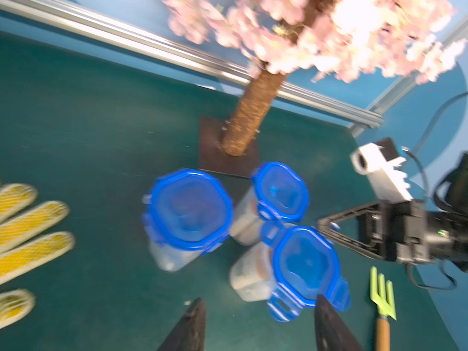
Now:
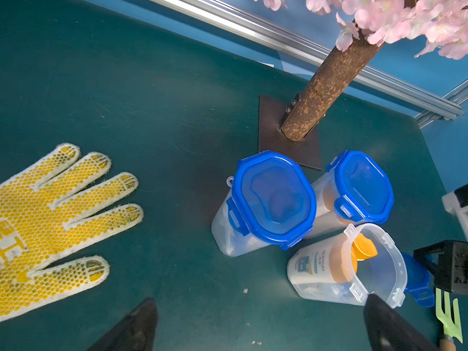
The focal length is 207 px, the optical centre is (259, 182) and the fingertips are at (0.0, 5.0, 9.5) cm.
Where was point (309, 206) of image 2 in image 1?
[226, 214]
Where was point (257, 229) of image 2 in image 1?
[171, 239]
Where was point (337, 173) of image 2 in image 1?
[256, 183]
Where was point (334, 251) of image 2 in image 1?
[259, 252]
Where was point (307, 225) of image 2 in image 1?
[224, 230]
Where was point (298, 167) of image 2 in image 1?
[218, 180]
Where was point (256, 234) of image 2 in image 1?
[172, 244]
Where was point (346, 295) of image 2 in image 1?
[274, 290]
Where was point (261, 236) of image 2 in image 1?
[176, 245]
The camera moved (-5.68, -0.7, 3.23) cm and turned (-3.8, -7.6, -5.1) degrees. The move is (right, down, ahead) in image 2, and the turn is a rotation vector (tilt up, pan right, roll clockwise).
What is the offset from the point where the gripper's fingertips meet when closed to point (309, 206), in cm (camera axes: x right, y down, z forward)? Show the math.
Match in image 1: (226, 214)
Lens distortion: small
Corrected for the turn = (226, 214) rotated by (3.8, 7.6, 5.1) degrees = (252, 198)
Disparity in x = 252 − 309 = -57 px
Pixels from centre = 252 − 259 = -7 px
Depth = (focal length × move right − pixels from centre × move ahead) / disparity = (207 × (-5.68) − (-7) × 3.23) / (-57) = (-1175.76 − (-22.61)) / (-57) = -1153.15 / (-57) = 20.2 cm
Right of the camera ≈ 4.9 cm
Down from the camera ≈ 2.2 cm
Offset = (right, down, depth) − fingertips = (4.9, 2.2, 20.2) − (0.0, 5.0, 9.5) = (4.9, -2.8, 10.7) cm
Is that point where the fingertips would close? no
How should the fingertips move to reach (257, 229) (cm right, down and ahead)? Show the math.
Match in image 1: (171, 239)
Lens distortion: small
Corrected for the turn = (171, 239) rotated by (3.8, 7.6, 5.1) degrees = (199, 216)
Disparity in x = 199 − 257 = -58 px
Pixels from centre = 199 − 259 = -60 px
Depth = (focal length × move right − pixels from centre × move ahead) / disparity = (207 × (-5.68) − (-60) × 3.23) / (-58) = (-1175.76 − (-193.8)) / (-58) = -981.96 / (-58) = 16.9 cm
Right of the camera ≈ -0.2 cm
Down from the camera ≈ 3.6 cm
Offset = (right, down, depth) − fingertips = (-0.2, 3.6, 16.9) − (0.0, 5.0, 9.5) = (-0.2, -1.4, 7.4) cm
Is that point where the fingertips would close? no
